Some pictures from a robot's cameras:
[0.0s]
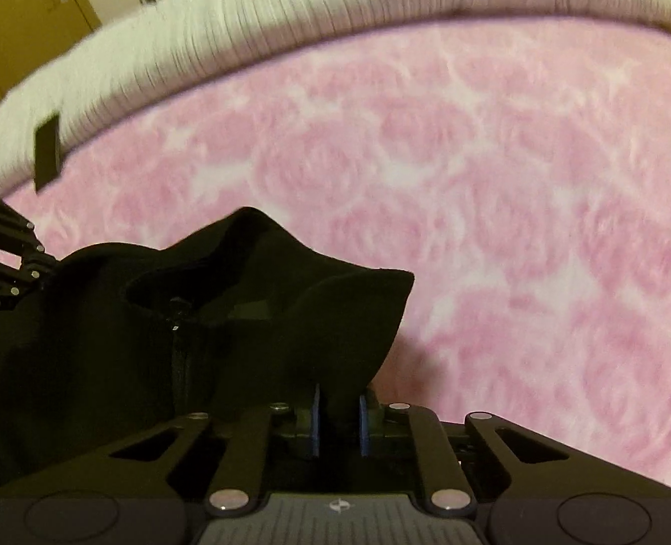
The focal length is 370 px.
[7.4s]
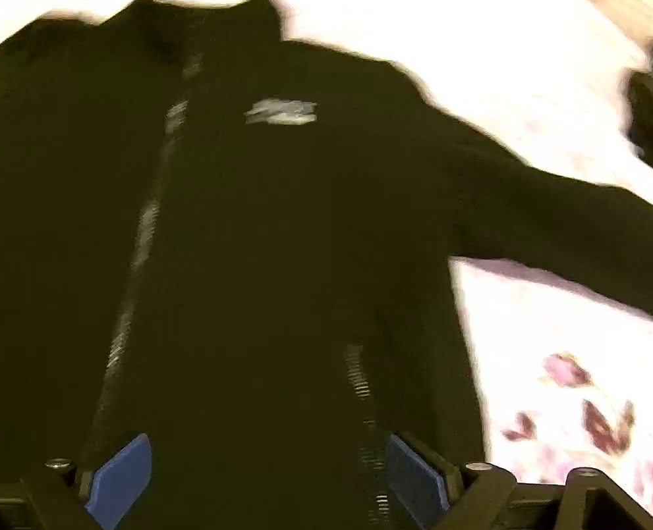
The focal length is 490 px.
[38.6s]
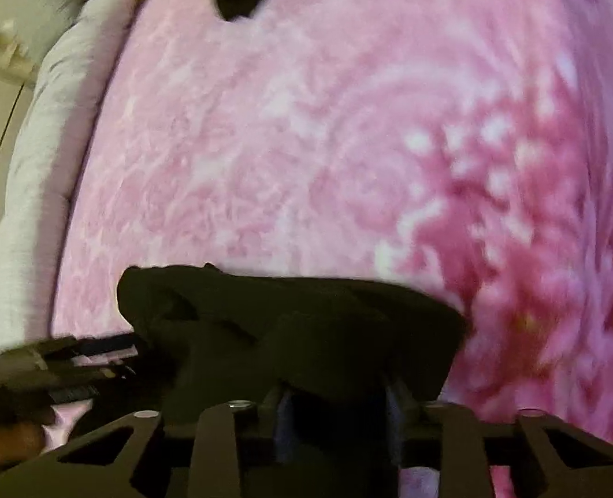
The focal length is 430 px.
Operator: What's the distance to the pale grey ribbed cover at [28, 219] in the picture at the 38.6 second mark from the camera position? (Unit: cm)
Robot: 80.1
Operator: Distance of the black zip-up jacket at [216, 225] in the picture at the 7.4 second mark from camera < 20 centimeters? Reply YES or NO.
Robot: NO
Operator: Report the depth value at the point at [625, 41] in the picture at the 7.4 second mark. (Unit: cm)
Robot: 78.7
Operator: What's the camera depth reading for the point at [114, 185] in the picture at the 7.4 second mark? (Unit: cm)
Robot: 34.0
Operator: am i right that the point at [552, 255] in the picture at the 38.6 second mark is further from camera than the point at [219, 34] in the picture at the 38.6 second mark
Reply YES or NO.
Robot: NO
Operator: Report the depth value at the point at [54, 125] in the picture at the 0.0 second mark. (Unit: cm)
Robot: 53.5
